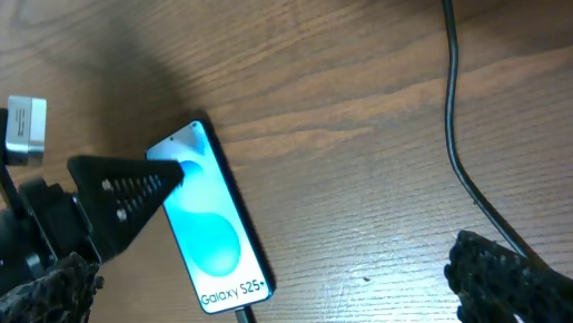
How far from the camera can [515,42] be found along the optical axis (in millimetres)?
219

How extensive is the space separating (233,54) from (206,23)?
1.52 inches

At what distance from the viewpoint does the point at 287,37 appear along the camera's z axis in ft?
0.890

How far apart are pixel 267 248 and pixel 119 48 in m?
0.238

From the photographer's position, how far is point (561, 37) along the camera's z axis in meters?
0.211

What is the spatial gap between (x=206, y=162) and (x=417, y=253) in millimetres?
171

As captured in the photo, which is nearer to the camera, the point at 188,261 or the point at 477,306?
the point at 477,306

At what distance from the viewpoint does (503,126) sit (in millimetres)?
225

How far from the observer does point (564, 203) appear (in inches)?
8.54

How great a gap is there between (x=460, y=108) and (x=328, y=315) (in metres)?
0.172

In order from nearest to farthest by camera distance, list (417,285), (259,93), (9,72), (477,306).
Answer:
(477,306)
(417,285)
(259,93)
(9,72)

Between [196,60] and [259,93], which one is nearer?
[259,93]

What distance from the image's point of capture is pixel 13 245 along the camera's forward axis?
0.205 meters

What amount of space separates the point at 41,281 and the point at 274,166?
0.704 feet

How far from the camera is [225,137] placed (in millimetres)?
299

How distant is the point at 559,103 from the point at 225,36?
229mm

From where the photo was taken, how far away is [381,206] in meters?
0.256

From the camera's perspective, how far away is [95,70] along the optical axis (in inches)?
13.89

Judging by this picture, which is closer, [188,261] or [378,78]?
[378,78]

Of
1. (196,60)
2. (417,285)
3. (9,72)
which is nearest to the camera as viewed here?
(417,285)

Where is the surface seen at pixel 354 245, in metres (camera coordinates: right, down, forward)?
(0.047, 0.059, 0.264)

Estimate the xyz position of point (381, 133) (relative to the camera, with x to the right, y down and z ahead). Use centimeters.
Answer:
(6.4, -2.0, 25.2)

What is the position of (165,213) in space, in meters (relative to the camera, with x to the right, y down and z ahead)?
(-0.113, 0.048, 0.330)
